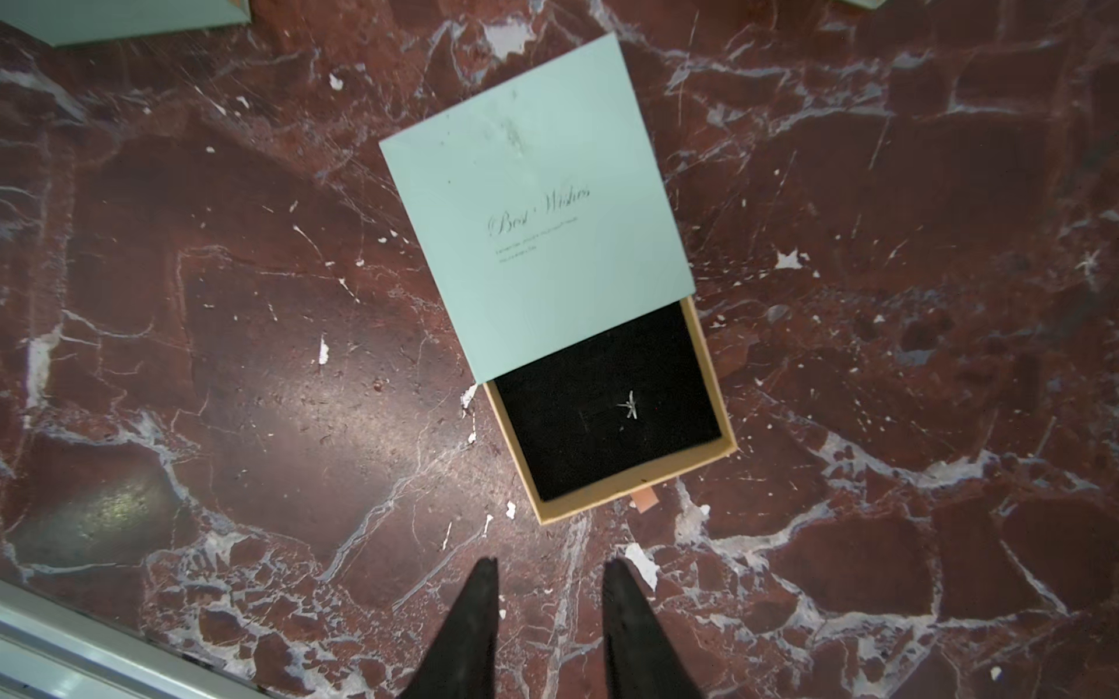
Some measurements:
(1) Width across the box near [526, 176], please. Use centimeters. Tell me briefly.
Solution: The width of the box near [526, 176] is 9.1 centimeters.
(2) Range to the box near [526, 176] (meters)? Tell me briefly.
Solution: The depth of the box near [526, 176] is 0.145 meters.
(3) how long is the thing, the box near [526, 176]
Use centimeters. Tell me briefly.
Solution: In real life, the box near [526, 176] is about 15.6 centimeters long.
